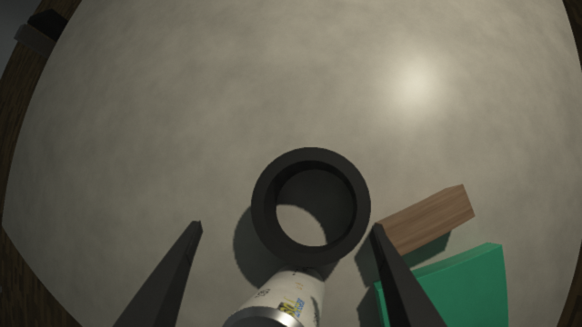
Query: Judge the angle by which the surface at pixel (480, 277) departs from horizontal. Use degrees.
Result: 0
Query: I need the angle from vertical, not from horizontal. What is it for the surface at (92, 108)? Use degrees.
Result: 90
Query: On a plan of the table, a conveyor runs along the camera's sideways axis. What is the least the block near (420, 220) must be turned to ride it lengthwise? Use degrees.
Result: 22
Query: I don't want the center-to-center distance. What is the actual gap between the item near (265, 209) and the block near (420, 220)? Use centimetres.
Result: 1.2
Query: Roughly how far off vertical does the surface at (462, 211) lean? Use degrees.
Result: 90
